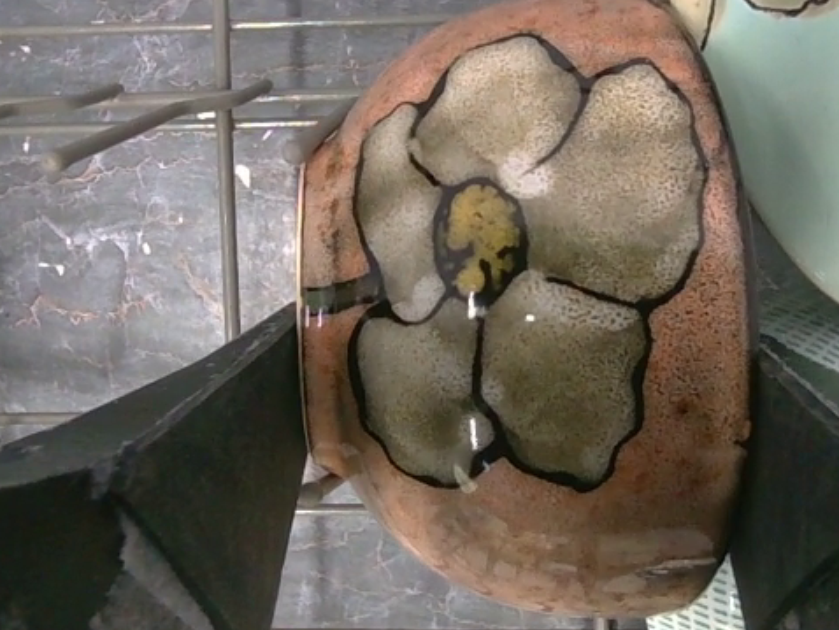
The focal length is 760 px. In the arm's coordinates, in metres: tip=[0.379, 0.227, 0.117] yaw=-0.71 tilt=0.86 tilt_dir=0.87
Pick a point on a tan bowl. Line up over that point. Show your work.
Tan bowl: at (525, 290)
Going straight down, the gripper lands at: (506, 316)
Offset right in the picture ≈ 0.004 m
Offset up in the picture ≈ 0.009 m
Picture right, in the arm's axes = (cos(yaw), sin(yaw)) = (cos(-0.71), sin(-0.71)) = (0.758, -0.652)
Picture up, in the arm's axes = (-sin(yaw), cos(yaw)) = (0.652, 0.758)
Move = offset right * picture right + offset up * picture up = 0.004 * (0.758, -0.652) + 0.009 * (0.652, 0.758) = (0.009, 0.004) m
Target = tip + move = (0.379, 0.227) + (0.009, 0.004) = (0.388, 0.231) m
Distance to move = sqrt(0.009^2 + 0.004^2) = 0.010 m
Lined up before moving (within 0.02 m)? 0.010 < 0.02, so yes
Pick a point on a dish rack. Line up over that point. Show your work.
Dish rack: at (60, 83)
Going straight down, the gripper lands at: (506, 316)
Offset right in the picture ≈ -0.152 m
Offset up in the picture ≈ 0.065 m
Picture right, in the arm's axes = (cos(yaw), sin(yaw)) = (cos(-0.71), sin(-0.71)) = (0.758, -0.652)
Picture up, in the arm's axes = (-sin(yaw), cos(yaw)) = (0.652, 0.758)
Move = offset right * picture right + offset up * picture up = -0.152 * (0.758, -0.652) + 0.065 * (0.652, 0.758) = (-0.073, 0.148) m
Target = tip + move = (0.379, 0.227) + (-0.073, 0.148) = (0.306, 0.375) m
Distance to move = sqrt((-0.073)^2 + 0.148^2) = 0.165 m
Lined up before moving (within 0.02 m)? 0.165 >= 0.02, so no
